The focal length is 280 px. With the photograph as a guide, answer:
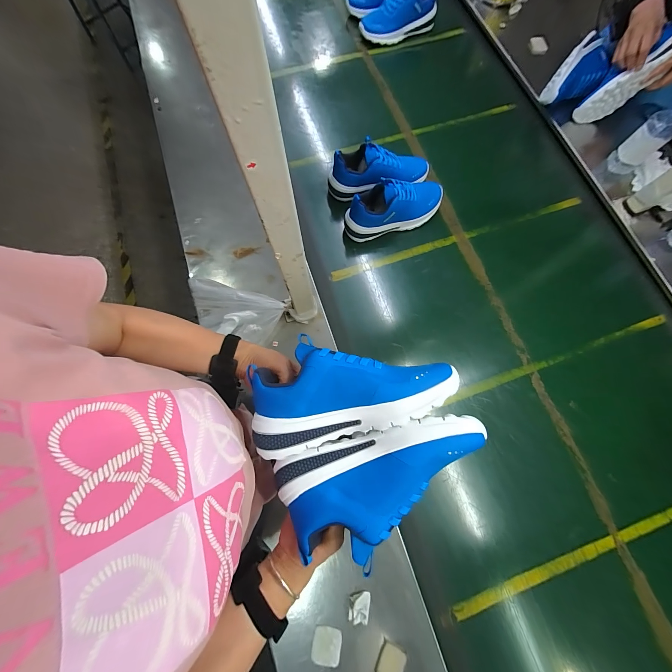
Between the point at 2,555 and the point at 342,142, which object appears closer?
the point at 2,555

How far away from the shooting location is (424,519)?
538 mm

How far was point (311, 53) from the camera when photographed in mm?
924

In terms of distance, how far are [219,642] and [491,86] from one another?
1520 mm

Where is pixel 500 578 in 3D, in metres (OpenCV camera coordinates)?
(0.305, 0.449, 0.525)

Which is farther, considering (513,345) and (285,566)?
(513,345)

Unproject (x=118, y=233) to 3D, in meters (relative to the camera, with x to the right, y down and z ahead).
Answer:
(-1.209, -0.568, 1.572)

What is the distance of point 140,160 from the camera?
1.647 metres

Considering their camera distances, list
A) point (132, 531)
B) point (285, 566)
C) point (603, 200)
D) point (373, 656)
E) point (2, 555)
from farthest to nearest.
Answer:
point (603, 200), point (373, 656), point (285, 566), point (132, 531), point (2, 555)

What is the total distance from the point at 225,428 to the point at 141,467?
91 mm

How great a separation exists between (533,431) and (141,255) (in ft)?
6.103

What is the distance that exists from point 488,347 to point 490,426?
0.172 metres

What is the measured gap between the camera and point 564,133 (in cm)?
81.6

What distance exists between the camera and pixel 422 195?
0.694 metres

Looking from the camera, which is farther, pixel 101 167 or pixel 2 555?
pixel 101 167

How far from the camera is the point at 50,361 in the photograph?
193 millimetres

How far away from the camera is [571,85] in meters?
0.791

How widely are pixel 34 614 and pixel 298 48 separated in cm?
137.1

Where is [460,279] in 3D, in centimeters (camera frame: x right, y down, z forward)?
(30.3, -13.9, 69.1)

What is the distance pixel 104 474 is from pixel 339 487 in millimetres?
217

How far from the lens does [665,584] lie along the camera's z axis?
0.541m

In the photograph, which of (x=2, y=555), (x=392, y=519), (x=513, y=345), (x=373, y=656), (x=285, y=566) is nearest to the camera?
(x=2, y=555)

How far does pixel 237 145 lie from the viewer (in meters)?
0.221
